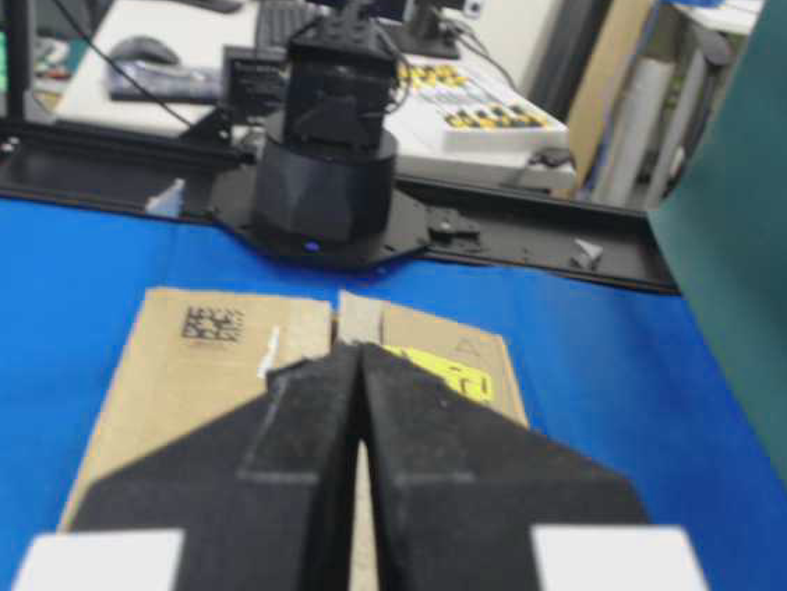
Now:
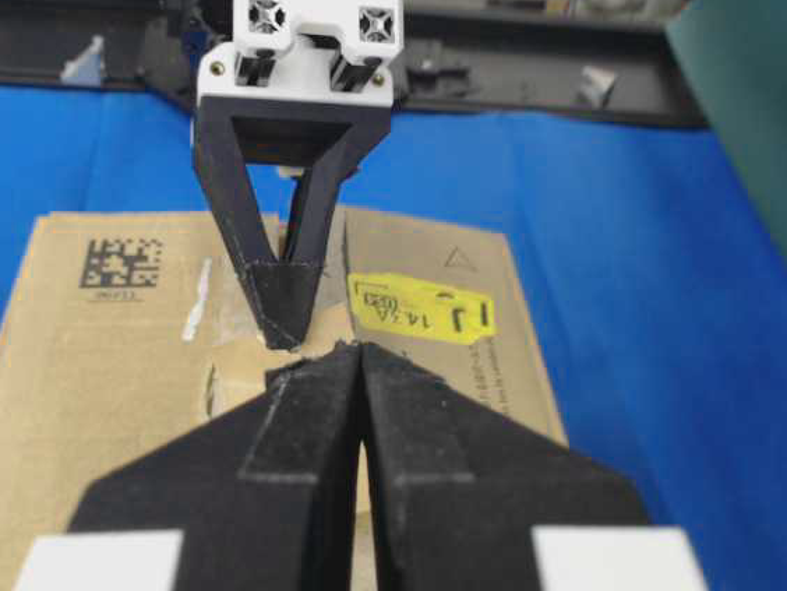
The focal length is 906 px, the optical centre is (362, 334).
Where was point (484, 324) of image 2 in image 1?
[484, 392]
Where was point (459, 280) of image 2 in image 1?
[466, 360]
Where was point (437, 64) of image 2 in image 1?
[454, 226]
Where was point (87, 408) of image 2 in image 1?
[186, 413]
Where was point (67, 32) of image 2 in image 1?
[148, 178]
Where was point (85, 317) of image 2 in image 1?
[185, 356]
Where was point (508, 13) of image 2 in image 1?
[516, 192]
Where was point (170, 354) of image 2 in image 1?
[247, 385]
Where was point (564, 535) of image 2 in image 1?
on the gripper
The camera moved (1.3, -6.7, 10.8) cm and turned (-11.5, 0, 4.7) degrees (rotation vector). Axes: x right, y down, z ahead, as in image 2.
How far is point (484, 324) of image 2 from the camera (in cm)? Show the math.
Same point in image 1: (484, 392)
Lens distortion: small
Without the rotation = (484, 392) rotated by (11.5, 0, -4.7) degrees = (482, 199)
Parallax in y = 199 − 324 = -125 px
Pixels from centre = 199 − 334 = -135 px
Depth = (focal length × move down − pixels from centre × move ahead) / parallax = (906 × (-6.7) − (-135) × 10.8) / (-125) = (-6070.2 − (-1458)) / (-125) = -4612.2 / (-125) = 36.9 cm
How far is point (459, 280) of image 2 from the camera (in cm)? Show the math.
Same point in image 1: (466, 360)
Lens distortion: small
Without the rotation = (466, 360) rotated by (11.5, 0, -4.7) degrees = (462, 168)
Parallax in y = 168 − 280 = -112 px
Pixels from centre = 168 − 334 = -166 px
Depth = (focal length × move down − pixels from centre × move ahead) / parallax = (906 × (-6.7) − (-166) × 10.8) / (-112) = (-6070.2 − (-1792.8)) / (-112) = -4277.4 / (-112) = 38.2 cm
